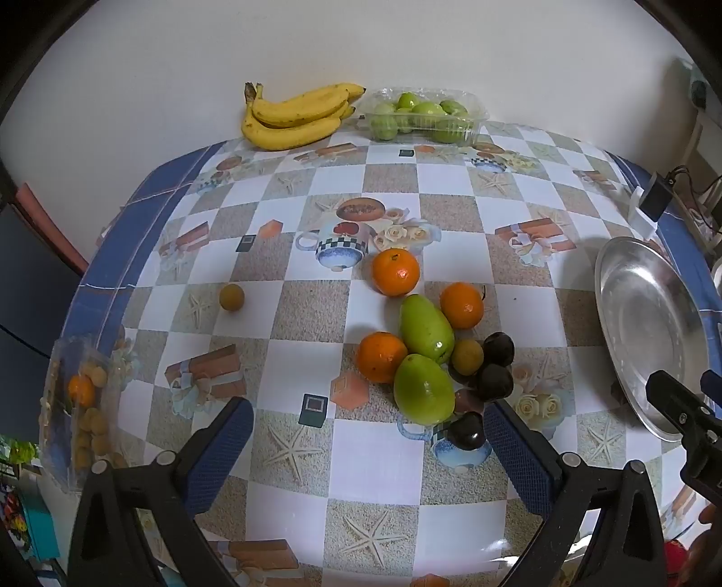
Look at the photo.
Is the separation between the small yellow-brown fruit at (467,357) and the camera under 10 cm? Answer yes or no.
no
What's the camera's distance to the lone small fruit at (231,297) (centimetres)? Just the number.
23.6
Which of the two, the table at (379,456) or the surface at (456,244), is further from the camera?
surface at (456,244)
How far back from the lens is the surface at (416,223) (centimetres)? Just the number.
27.3
Which is at less depth: the surface at (499,386) or the surface at (414,230)?
surface at (499,386)
Find the real distance, not the image one, between the lone small fruit at (231,297) and the surface at (416,223). I need it in centimetres. Just the number.
19.7
Please give distance of the table at (379,456) from the surface at (499,386). I need it in centimetres. Just the number.
9.8
